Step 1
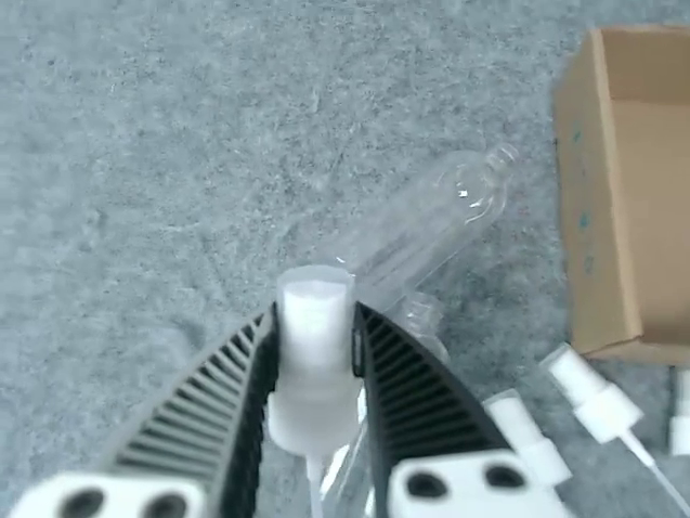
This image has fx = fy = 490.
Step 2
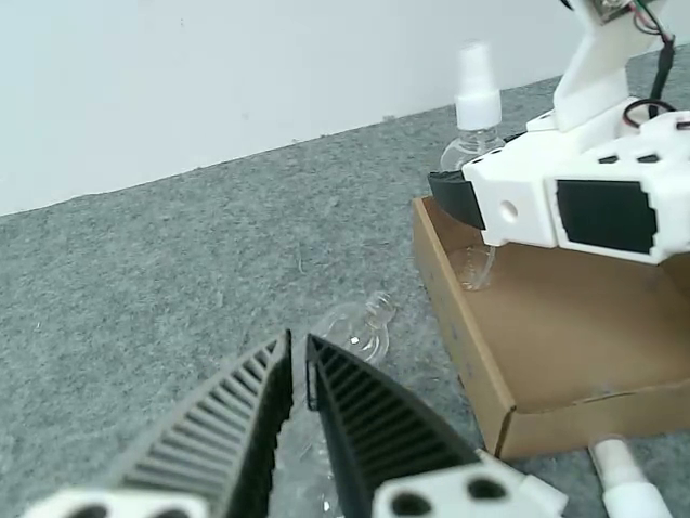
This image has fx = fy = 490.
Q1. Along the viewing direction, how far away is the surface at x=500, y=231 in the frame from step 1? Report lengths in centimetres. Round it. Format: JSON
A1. {"result_cm": 28}

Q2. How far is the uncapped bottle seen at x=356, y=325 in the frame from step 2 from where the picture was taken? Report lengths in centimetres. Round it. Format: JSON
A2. {"result_cm": 34}

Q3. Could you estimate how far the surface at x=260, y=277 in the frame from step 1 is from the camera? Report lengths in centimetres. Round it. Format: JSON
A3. {"result_cm": 27}

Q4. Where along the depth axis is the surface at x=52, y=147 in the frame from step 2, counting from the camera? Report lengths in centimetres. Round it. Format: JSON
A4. {"result_cm": 52}

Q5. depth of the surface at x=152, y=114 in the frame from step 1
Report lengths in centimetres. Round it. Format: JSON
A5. {"result_cm": 32}

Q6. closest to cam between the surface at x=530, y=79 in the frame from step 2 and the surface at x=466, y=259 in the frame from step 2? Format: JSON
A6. {"result": "surface at x=466, y=259 in the frame from step 2"}

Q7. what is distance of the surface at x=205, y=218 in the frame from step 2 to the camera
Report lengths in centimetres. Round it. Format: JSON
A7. {"result_cm": 46}

